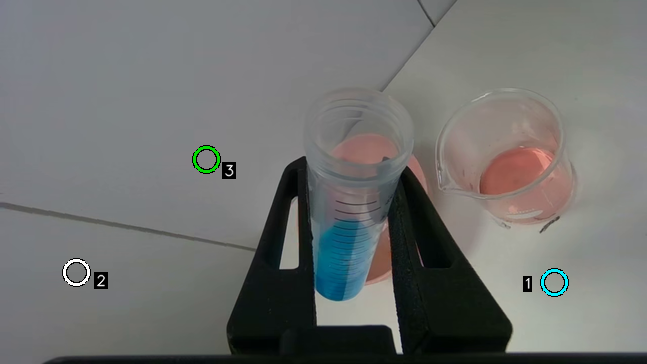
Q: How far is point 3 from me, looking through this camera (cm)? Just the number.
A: 36.8
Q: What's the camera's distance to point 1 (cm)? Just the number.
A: 26.3
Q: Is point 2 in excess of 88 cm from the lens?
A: Nope.
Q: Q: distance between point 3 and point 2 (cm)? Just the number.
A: 19.8
